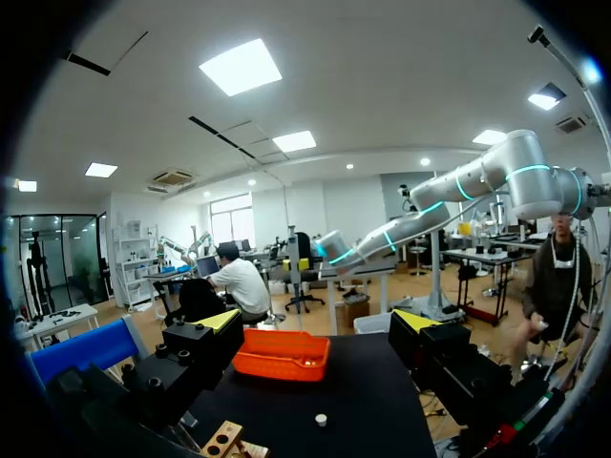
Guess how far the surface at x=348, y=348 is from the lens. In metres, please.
0.59m
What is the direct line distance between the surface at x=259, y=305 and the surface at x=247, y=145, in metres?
2.45m
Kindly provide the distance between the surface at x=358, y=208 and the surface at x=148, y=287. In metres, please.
5.58m
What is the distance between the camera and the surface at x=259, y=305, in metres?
1.82m
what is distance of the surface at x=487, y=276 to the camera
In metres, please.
2.83m
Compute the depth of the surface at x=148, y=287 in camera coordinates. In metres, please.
3.29m
